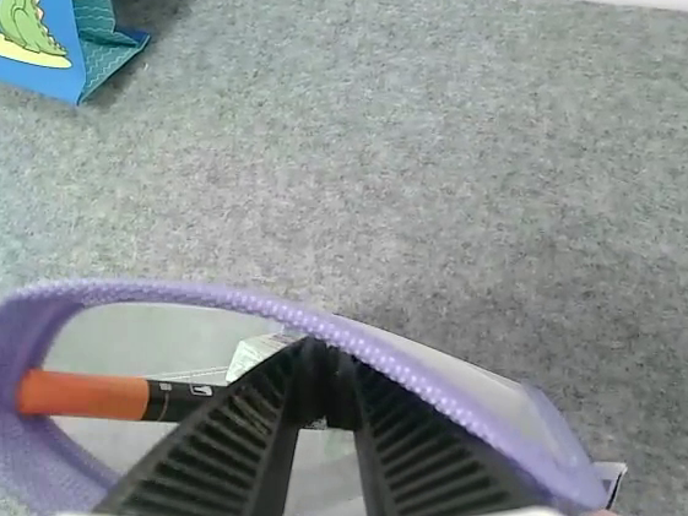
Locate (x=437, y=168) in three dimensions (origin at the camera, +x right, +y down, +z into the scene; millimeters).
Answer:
(57, -55, 339)

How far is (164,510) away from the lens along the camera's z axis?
3.05 inches

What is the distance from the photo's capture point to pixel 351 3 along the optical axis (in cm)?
41.7

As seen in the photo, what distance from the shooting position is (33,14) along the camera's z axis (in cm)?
41.9

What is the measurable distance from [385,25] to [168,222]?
20.6 centimetres

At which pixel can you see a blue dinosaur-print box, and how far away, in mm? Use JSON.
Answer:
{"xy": [44, 25], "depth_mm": 419}

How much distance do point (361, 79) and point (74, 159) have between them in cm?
22.7

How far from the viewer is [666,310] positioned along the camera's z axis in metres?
0.27

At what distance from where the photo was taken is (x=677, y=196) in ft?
0.95

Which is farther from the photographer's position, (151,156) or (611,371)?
(151,156)

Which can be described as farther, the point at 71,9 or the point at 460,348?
the point at 71,9

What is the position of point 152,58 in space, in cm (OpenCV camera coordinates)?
(-15.2, -15.9, 45.5)

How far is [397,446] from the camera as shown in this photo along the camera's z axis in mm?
92

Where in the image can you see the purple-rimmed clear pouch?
(155, 294)

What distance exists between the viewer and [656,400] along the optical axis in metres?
0.25

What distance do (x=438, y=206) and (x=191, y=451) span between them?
0.26 metres

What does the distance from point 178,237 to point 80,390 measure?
0.26m

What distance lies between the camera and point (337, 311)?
1.051ft

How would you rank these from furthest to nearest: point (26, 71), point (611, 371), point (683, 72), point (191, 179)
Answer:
point (26, 71) > point (191, 179) > point (683, 72) > point (611, 371)
